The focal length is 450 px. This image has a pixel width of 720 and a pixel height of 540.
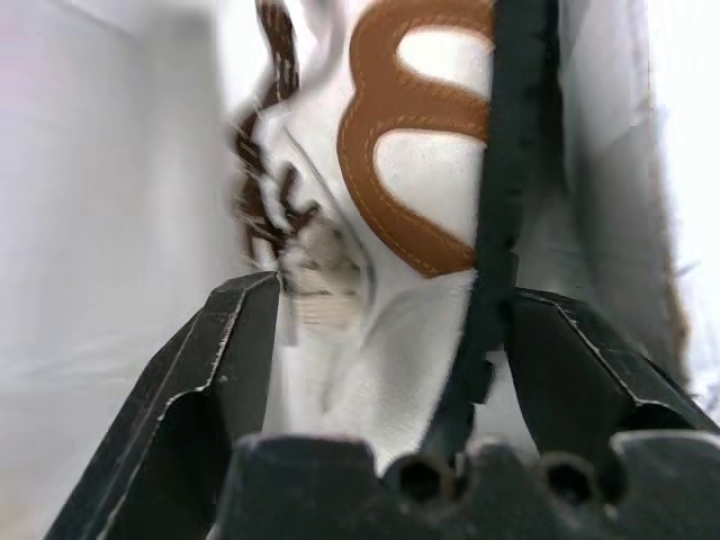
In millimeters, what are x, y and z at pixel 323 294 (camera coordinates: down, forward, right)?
(7, 117, -8)

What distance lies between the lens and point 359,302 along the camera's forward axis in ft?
0.37

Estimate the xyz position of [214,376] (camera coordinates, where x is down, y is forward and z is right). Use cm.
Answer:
(1.5, 6.2, -2.0)

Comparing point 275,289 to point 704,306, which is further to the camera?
point 275,289

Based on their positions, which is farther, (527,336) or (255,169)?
(255,169)

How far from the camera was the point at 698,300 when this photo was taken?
7.0 cm

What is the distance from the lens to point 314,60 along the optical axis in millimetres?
108

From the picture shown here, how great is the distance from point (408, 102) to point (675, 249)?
58 millimetres

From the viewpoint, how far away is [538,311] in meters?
0.09

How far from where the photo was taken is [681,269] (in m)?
0.07

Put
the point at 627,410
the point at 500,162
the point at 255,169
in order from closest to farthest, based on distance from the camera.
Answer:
the point at 627,410 < the point at 500,162 < the point at 255,169

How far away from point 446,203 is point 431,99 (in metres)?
0.02

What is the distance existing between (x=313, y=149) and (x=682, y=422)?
0.09m

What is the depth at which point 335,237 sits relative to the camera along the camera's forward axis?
0.11 m

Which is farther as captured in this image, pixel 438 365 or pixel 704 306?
pixel 438 365

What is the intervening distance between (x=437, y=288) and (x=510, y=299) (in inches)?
0.61

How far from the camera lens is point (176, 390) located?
0.06m

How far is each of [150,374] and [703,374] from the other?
8.5 cm

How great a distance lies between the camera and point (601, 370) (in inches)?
2.60

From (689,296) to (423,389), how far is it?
0.179 feet

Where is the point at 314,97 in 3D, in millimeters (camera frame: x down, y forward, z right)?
(-43, 110, -10)

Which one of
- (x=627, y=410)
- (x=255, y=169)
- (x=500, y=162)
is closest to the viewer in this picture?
(x=627, y=410)

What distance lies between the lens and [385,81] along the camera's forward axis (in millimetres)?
100
